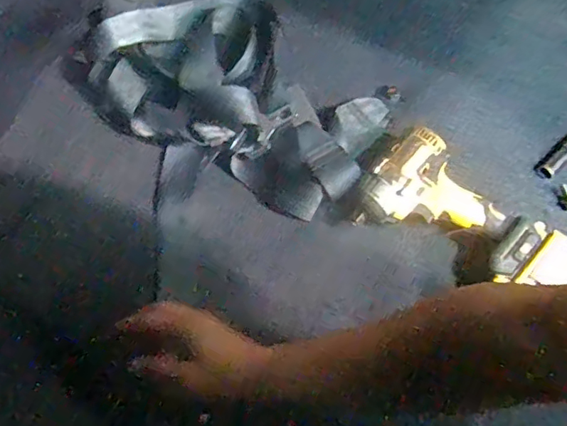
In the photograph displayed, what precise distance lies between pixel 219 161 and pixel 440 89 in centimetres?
31.6

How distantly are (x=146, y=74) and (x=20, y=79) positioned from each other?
0.150m

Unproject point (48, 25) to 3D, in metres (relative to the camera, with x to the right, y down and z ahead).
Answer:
(-0.286, -0.228, 0.620)

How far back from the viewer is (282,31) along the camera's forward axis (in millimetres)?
695

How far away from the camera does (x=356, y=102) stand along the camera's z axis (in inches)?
27.29

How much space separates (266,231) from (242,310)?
98 millimetres

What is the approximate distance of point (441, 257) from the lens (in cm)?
64.8

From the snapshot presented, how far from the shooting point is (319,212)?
0.650 metres

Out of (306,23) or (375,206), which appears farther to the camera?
(306,23)

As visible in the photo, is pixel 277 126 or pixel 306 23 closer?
pixel 277 126

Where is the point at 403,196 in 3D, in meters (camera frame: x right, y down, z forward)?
(0.136, -0.019, 0.620)

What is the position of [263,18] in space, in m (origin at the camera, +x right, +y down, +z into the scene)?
(-0.026, -0.257, 0.693)

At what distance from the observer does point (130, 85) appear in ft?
2.127

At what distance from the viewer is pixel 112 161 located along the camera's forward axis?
0.654m

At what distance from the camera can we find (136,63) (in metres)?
0.655

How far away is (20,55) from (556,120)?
0.678 metres

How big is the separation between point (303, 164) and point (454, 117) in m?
0.231

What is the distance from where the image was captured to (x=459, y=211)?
2.057ft

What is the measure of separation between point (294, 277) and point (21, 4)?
45.3cm

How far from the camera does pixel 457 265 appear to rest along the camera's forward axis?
64.3 cm
